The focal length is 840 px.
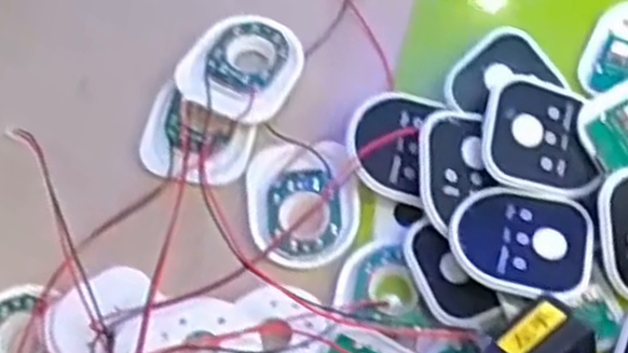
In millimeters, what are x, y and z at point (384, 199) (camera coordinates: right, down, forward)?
(31, 10, 367)

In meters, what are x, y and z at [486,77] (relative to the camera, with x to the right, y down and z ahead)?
(0.077, -0.044, 0.374)

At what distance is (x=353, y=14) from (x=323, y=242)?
0.114 meters

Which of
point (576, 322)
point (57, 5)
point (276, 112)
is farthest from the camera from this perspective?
point (57, 5)

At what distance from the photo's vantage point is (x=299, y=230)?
14.19 inches

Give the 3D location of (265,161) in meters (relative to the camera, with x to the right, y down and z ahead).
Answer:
(-0.021, -0.006, 0.381)

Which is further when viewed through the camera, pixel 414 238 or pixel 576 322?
pixel 414 238

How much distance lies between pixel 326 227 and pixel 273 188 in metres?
0.030

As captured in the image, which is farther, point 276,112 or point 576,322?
point 276,112

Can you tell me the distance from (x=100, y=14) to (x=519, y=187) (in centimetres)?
28.2

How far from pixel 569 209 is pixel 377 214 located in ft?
0.271

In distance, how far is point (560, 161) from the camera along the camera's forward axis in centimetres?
34.9

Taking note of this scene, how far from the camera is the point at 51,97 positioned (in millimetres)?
551

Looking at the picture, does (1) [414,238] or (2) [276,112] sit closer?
(1) [414,238]

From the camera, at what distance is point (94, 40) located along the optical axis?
521 mm

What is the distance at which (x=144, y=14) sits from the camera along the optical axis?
0.530m

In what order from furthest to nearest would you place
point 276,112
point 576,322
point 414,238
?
point 276,112 → point 414,238 → point 576,322

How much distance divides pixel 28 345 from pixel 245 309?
0.092m

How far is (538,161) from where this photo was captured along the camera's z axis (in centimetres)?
34.8

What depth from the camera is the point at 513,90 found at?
1.173 feet

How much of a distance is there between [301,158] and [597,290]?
141mm

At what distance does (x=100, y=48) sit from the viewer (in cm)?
52.5

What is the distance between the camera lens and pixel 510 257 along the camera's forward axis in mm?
328
